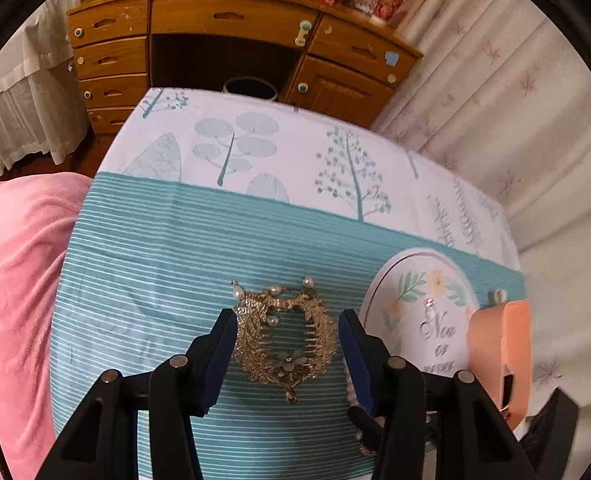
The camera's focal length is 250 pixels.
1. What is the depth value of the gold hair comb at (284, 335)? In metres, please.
It's roughly 0.157m from the lens.
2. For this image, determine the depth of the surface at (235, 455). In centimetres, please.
That's 11.1cm.
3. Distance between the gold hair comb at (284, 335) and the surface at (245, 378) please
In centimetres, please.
4.0cm
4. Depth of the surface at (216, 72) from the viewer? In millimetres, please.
It's about 895mm away.
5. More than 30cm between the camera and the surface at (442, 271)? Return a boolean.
False
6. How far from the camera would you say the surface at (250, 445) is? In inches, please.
It's about 4.6in away.
